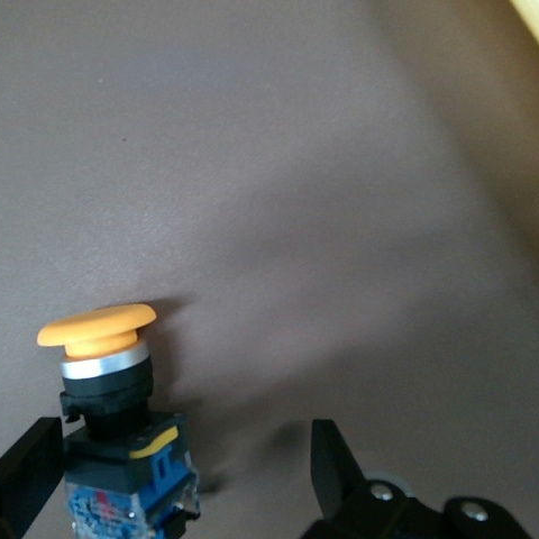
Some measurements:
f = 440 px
- Find the gripper displacement, left-right and up-down in the camera view, that aligns it with the yellow button near (94, 334). Report lengths in centimetres. Leave out the unit. Count right and down as positive.
= (-2.9, -4.2)
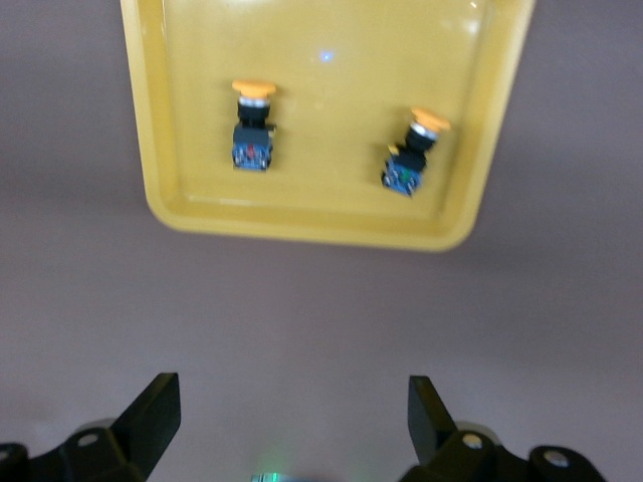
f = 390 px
- Find the gripper displacement, left-right and up-down in the camera view, that aligns it with the yellow tray near (352, 64). Report lengths in centimetres. Leave out the unit. Use signs: + is right and down.
= (3.9, -20.1)
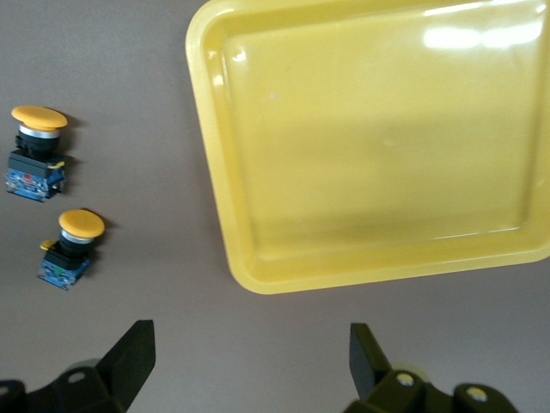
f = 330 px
- Find the gripper displacement, left-right and up-down in the camera view, that aligns it with the yellow tray near (376, 131). Report lengths in centimetres. Leave out the unit. Positive means right and down.
= (10.6, -11.4)
